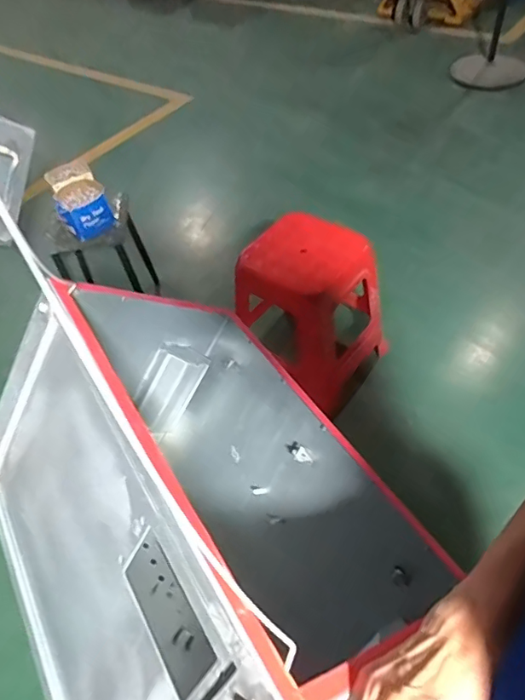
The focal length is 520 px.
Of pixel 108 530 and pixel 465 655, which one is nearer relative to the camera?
pixel 465 655

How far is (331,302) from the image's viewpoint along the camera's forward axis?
1.387 m

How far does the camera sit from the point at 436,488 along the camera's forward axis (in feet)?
4.729

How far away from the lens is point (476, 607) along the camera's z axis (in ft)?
1.208

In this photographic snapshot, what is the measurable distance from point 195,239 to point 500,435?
149.0cm

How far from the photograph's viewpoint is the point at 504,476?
1475mm

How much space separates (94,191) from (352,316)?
0.927 metres

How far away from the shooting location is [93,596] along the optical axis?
507mm

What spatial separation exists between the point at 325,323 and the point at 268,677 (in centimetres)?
116.1

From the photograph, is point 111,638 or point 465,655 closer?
point 465,655

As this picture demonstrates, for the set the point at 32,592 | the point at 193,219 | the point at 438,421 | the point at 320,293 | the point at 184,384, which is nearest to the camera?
the point at 32,592

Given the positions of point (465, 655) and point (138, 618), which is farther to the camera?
point (138, 618)

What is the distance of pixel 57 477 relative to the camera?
1.974ft

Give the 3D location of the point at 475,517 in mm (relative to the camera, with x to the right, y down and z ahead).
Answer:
(570, 449, 1398)

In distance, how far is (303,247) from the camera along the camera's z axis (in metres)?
1.433

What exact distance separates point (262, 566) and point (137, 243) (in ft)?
4.777

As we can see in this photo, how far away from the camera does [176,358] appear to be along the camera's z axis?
802mm

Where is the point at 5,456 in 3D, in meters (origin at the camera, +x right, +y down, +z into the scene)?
(-0.340, 0.140, 0.689)

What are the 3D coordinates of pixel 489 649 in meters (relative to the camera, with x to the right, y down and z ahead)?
(0.157, 0.207, 0.359)

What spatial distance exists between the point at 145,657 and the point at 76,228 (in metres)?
1.403

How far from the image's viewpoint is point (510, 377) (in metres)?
1.635

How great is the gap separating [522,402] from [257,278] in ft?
2.956

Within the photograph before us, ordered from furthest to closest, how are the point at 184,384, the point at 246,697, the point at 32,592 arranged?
the point at 184,384, the point at 32,592, the point at 246,697
